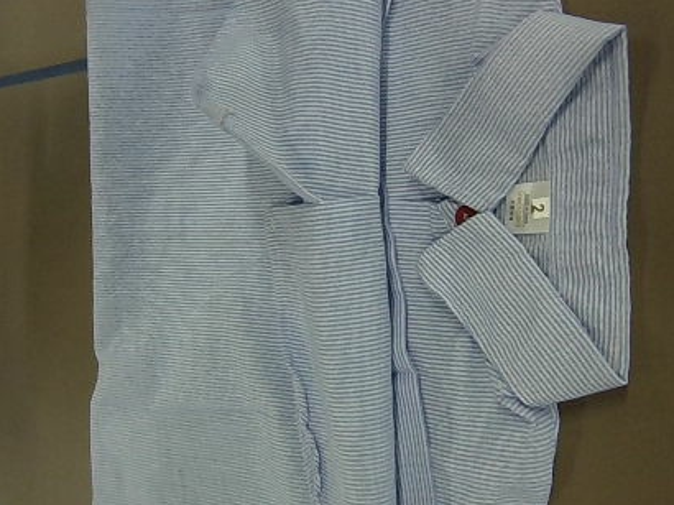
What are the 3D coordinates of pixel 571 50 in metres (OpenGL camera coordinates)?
(0.110, 0.095, -0.364)

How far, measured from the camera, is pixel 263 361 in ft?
1.557

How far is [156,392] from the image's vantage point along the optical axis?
52.9 centimetres

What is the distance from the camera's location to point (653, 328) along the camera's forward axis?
1.138 feet

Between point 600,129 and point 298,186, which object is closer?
point 600,129

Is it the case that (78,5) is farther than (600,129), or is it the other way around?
(78,5)

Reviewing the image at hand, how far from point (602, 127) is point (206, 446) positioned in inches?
12.38

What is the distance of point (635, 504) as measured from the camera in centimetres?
34.7

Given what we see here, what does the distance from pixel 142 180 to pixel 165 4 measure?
0.122m

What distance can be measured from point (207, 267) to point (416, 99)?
0.591 feet

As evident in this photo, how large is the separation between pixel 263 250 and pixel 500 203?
0.526ft

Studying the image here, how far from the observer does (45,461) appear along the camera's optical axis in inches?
24.61

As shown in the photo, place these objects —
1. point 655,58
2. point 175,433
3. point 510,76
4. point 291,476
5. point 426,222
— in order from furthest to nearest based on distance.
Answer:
point 175,433, point 291,476, point 426,222, point 510,76, point 655,58

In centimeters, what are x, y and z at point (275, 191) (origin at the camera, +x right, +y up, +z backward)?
(-3.9, 3.8, -47.9)

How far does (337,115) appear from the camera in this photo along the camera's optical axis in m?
0.423

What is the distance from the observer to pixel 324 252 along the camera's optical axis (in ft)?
1.383

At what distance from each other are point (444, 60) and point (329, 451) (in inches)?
8.95

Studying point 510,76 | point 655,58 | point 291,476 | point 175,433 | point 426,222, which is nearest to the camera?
point 655,58

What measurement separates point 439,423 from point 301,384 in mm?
93

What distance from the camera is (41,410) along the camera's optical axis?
24.85 inches

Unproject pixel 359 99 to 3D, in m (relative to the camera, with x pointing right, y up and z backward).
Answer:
(0.012, 0.085, -0.425)

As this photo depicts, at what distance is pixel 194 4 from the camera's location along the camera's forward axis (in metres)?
0.518

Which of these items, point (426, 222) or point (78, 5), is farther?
point (78, 5)
